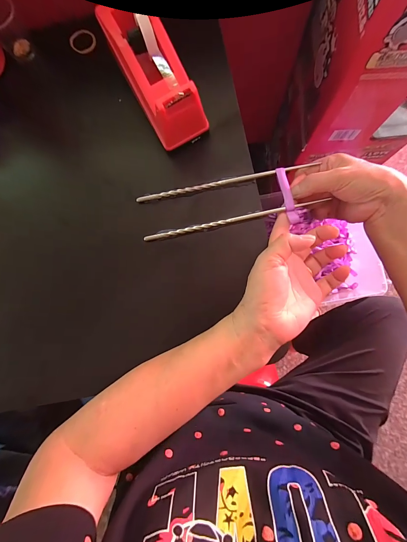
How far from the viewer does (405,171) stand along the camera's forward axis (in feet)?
3.619

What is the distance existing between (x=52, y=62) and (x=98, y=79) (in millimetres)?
85

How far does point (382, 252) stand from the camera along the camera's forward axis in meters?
0.294

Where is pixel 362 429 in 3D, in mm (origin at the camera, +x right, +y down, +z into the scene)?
(274, 274, 449)

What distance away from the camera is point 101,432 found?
0.774 feet

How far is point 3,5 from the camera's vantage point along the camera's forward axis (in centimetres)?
31.4

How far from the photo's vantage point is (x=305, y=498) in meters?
0.212

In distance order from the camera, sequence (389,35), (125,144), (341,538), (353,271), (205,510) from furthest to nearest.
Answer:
1. (353,271)
2. (125,144)
3. (389,35)
4. (205,510)
5. (341,538)

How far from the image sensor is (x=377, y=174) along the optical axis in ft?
0.866

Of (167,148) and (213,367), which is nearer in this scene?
(213,367)

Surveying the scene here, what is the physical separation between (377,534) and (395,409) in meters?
1.097

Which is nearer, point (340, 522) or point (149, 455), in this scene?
point (340, 522)

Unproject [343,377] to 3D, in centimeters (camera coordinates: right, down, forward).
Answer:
(26.1, 19.9, 48.6)

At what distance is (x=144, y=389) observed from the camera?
0.246 m

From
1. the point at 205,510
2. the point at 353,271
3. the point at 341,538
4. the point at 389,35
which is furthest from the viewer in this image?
the point at 353,271

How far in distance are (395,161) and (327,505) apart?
132.2 cm

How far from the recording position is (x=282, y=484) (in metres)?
0.224

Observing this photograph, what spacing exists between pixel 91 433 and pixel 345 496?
0.726 feet

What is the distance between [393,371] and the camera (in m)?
0.490

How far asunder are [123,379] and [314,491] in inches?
7.67

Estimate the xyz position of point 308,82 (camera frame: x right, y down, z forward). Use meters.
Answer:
(0.185, -0.332, 0.456)

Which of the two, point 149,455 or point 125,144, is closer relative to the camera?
point 149,455

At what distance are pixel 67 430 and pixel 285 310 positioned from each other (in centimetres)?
23.9
